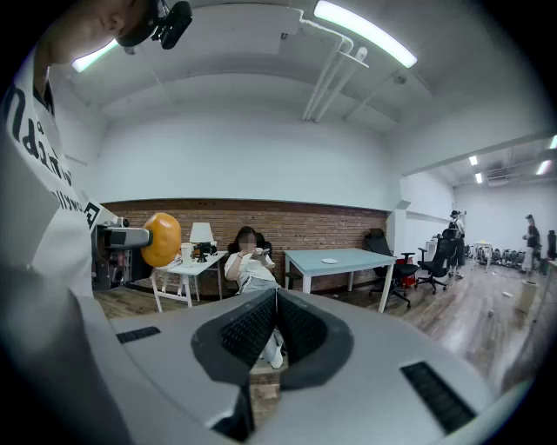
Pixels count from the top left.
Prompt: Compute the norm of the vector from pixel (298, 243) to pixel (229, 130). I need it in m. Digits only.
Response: 1.888

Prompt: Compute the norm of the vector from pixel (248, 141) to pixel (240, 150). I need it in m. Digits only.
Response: 0.184

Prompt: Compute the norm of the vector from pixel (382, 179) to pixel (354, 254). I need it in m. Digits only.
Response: 1.631

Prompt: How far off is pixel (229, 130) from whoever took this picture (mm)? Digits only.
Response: 1552

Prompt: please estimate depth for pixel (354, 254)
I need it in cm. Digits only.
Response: 156.5

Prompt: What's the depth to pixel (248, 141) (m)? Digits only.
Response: 1.599

